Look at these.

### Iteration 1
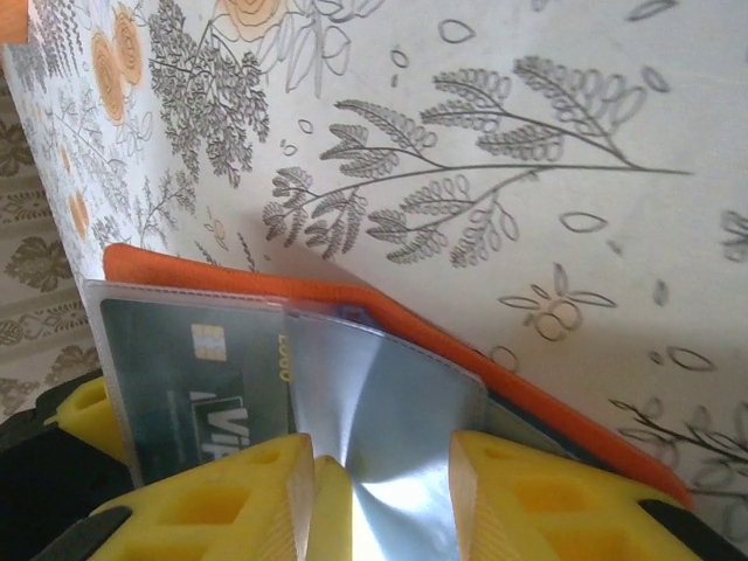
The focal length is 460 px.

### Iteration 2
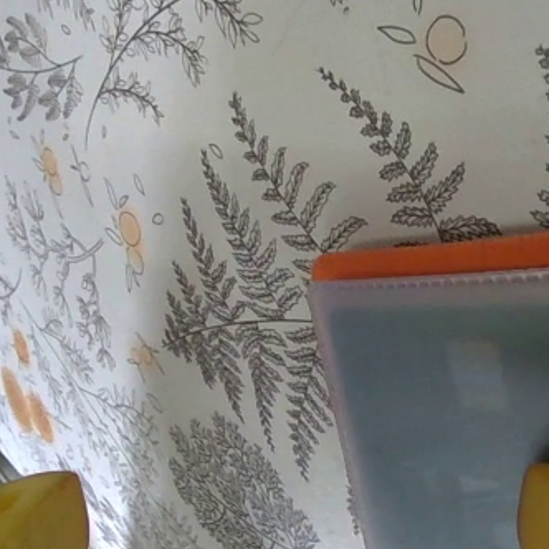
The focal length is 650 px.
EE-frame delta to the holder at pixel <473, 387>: Right: 1 inch; up: 0 inches; forward: 0 inches
